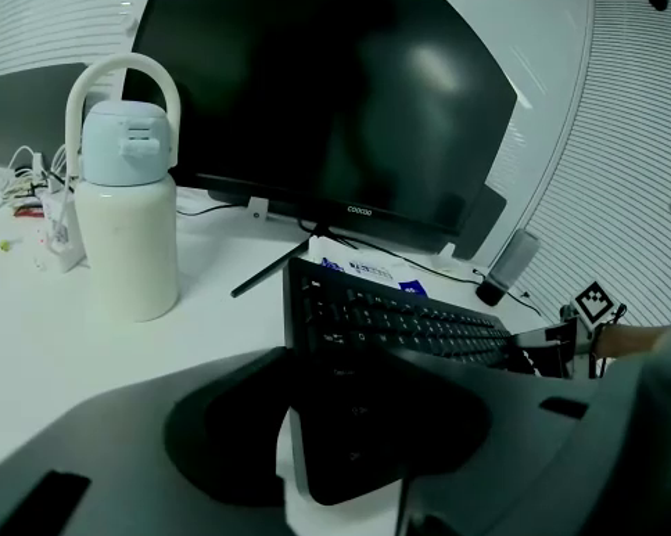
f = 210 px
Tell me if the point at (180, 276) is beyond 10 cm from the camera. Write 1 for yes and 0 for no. 1
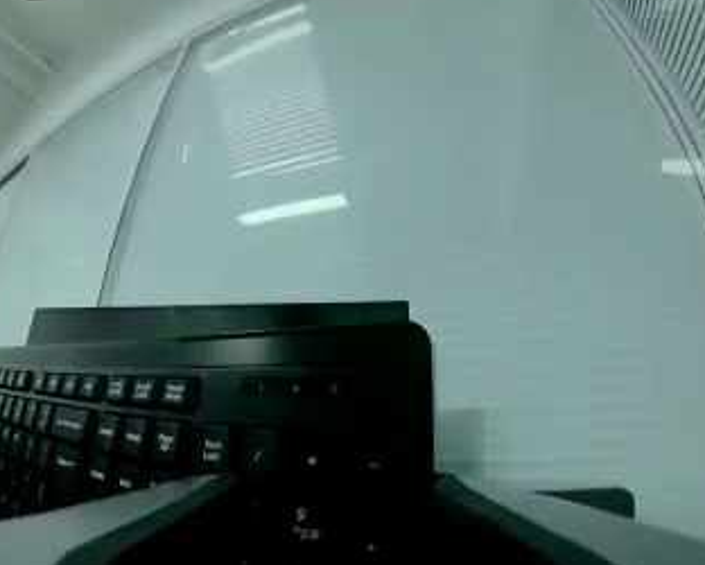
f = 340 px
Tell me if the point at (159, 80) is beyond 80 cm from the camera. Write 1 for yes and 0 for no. 1
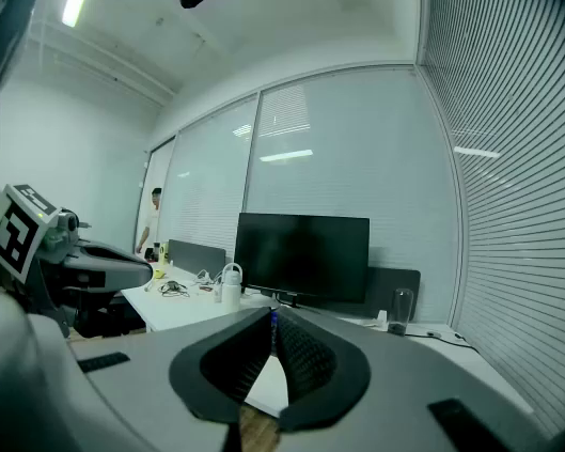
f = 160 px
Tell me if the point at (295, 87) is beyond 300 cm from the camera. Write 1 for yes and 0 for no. 0
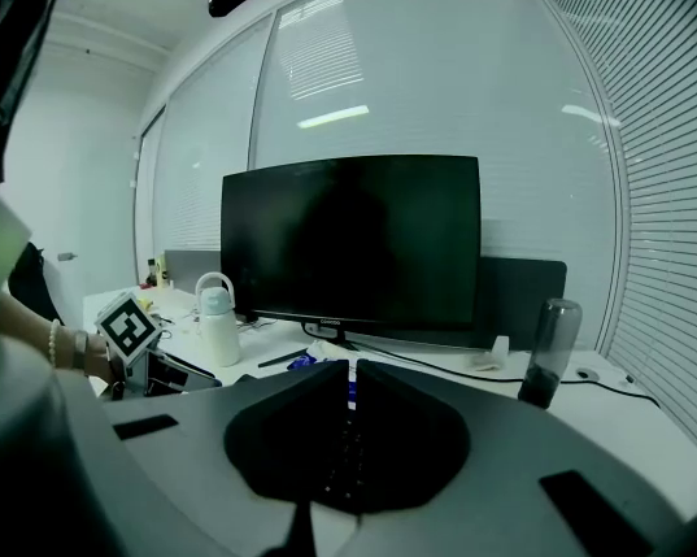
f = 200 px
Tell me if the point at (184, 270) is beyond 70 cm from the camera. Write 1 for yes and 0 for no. 1
